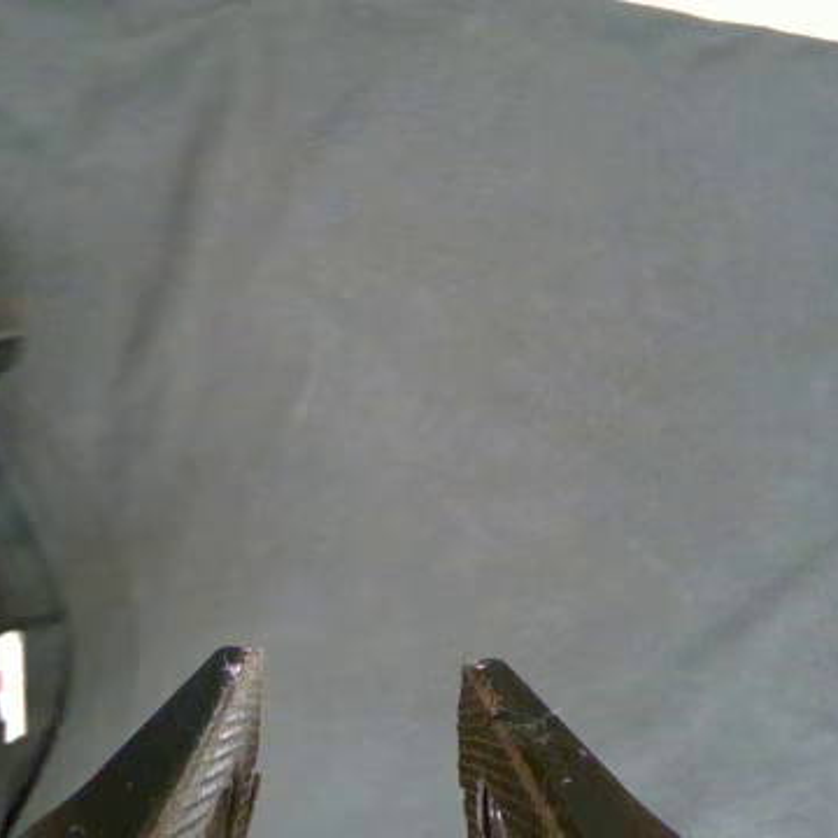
Should the camera swing right or left to bring the white tag located at [8, 652] toward the centre of the view?
=> left
To put the white tag located at [8, 652] dead centre, is aiming the camera a bit more to the left the correct fix?
=> yes
